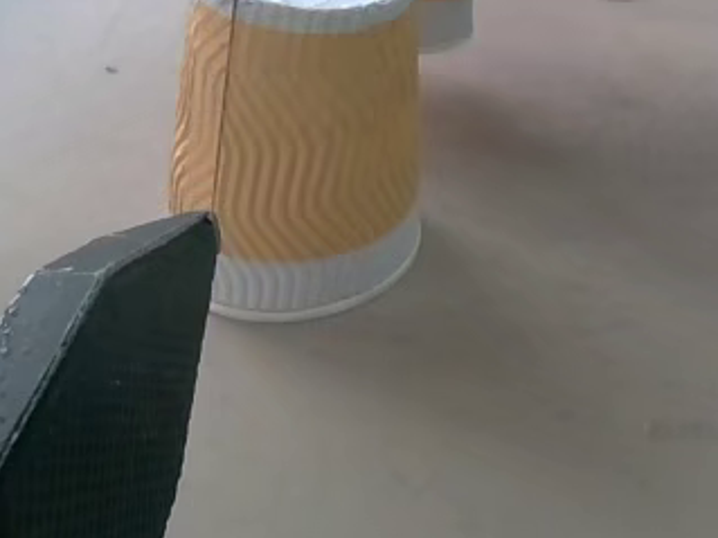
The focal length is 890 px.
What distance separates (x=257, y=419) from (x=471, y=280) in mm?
77

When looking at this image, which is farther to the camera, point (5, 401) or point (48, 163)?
point (48, 163)

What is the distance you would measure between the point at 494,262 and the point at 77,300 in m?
0.20

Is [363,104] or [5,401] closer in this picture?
[5,401]

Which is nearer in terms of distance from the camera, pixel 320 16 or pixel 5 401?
pixel 5 401

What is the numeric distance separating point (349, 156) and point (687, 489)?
0.375 feet

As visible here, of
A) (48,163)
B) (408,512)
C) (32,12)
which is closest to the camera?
(408,512)

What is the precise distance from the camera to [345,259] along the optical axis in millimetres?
238

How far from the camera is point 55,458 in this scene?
6.7 cm

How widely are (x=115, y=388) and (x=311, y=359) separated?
15.2 cm

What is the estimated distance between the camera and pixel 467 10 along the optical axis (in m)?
0.32

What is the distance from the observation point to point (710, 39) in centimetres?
39.1

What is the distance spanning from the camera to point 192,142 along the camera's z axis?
229 millimetres

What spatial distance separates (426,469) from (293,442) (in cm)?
3.1

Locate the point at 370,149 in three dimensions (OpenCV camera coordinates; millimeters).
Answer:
(3, -30, 224)

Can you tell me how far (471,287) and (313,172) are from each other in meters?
0.06

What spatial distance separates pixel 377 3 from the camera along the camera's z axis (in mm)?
204

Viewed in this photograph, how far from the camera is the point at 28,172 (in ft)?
0.91

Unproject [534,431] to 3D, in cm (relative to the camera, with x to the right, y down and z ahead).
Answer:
(4.3, 3.9, 21.8)

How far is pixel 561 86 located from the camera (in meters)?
0.34

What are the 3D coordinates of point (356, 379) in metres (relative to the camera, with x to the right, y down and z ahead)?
(0.000, 0.027, 0.225)

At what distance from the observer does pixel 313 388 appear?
22.1cm

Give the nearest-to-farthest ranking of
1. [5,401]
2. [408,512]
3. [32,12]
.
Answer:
1. [5,401]
2. [408,512]
3. [32,12]
